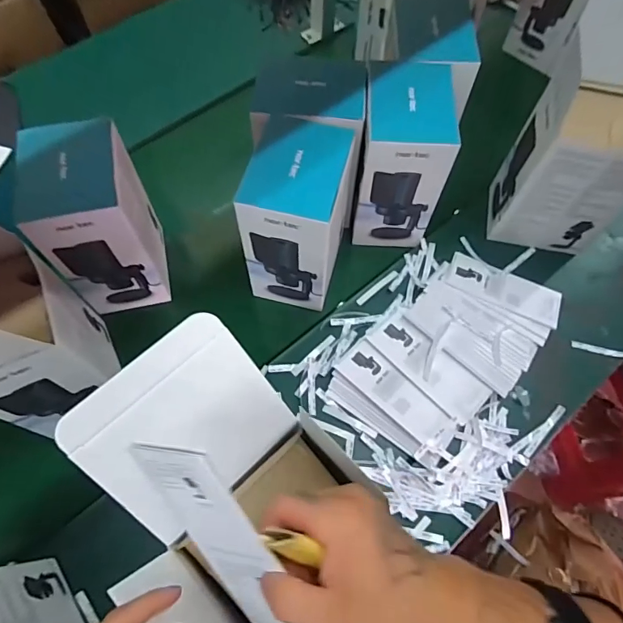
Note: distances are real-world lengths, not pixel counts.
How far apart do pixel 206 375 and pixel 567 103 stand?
1.712 ft

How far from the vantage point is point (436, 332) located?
2.165ft

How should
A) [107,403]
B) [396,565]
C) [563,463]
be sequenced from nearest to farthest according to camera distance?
1. [396,565]
2. [107,403]
3. [563,463]

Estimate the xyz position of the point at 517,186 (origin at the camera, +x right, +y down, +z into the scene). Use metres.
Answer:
(0.306, -0.185, 0.674)

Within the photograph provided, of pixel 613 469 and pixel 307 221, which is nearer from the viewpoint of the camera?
pixel 307 221

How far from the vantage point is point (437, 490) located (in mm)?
598

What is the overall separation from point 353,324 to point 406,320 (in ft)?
0.27

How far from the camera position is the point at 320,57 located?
1.04 metres

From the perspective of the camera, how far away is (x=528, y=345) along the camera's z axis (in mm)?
677

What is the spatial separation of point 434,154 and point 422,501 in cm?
45.6

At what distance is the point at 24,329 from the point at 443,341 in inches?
20.56

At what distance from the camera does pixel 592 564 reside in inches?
29.83

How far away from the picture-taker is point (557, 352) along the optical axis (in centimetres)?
68.9

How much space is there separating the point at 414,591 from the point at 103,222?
1.642ft

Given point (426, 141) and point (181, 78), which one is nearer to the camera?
point (426, 141)

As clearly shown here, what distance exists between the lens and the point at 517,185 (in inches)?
26.53

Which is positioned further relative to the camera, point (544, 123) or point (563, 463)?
point (563, 463)

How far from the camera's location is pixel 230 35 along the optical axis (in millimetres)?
1023

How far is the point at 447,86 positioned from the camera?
60.9 cm

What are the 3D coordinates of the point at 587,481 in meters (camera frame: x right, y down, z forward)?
(0.757, 0.467, 1.225)

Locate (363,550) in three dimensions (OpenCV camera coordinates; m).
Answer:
(0.030, 0.136, 0.253)

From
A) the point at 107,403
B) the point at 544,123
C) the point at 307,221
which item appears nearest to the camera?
the point at 107,403

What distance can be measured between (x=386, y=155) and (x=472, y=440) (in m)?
0.41
